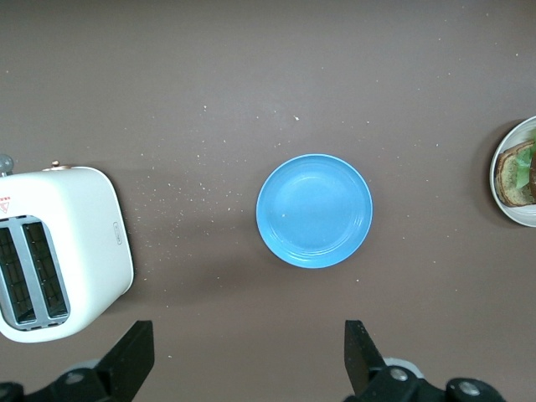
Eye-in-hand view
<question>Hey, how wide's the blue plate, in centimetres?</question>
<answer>approximately 19.7 cm</answer>
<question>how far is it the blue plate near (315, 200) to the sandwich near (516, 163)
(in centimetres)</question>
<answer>approximately 34.1 cm</answer>
